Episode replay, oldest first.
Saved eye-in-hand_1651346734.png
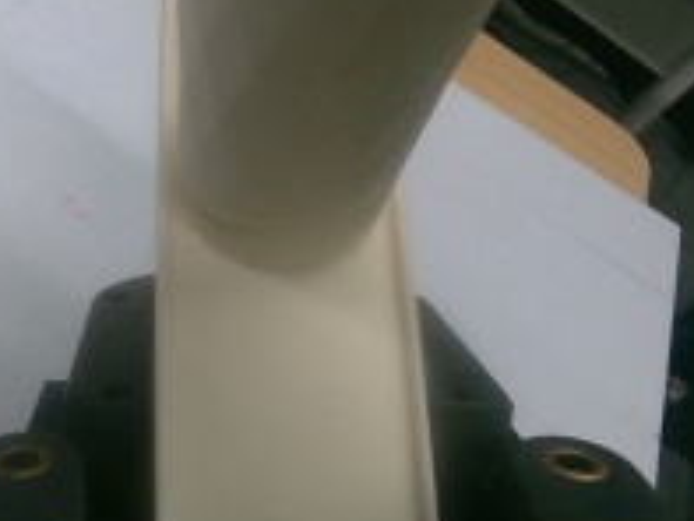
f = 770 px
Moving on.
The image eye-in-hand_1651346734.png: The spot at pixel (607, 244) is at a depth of 36.2 cm.
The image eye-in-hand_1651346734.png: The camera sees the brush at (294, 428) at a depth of 7.8 cm.
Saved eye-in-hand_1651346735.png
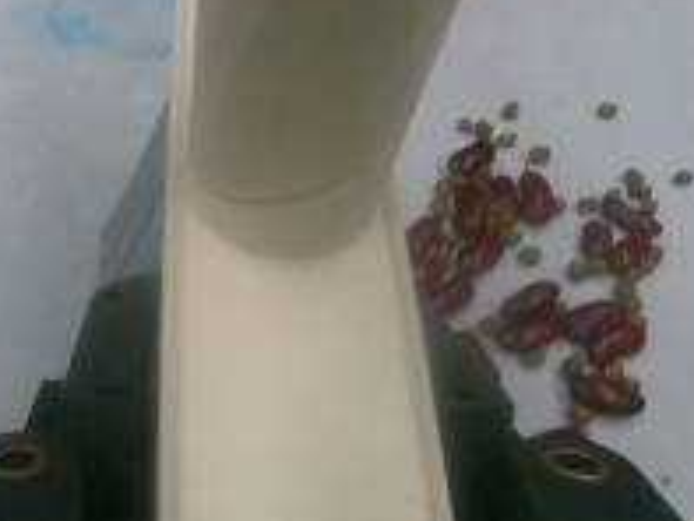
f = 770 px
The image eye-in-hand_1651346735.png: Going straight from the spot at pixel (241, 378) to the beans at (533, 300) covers 12.5 cm.
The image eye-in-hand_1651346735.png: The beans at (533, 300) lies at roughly 19.3 cm from the camera.
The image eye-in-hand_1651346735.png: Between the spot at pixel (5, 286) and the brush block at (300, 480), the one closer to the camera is the brush block at (300, 480).
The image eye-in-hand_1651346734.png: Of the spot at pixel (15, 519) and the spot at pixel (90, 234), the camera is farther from the spot at pixel (90, 234).
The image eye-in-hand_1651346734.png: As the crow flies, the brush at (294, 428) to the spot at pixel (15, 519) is 3.0 cm.
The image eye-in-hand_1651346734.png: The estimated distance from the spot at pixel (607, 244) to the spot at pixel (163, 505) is 32.0 cm.
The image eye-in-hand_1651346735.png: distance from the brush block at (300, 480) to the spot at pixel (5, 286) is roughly 12.3 cm
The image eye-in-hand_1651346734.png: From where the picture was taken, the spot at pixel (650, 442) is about 30.4 cm away.
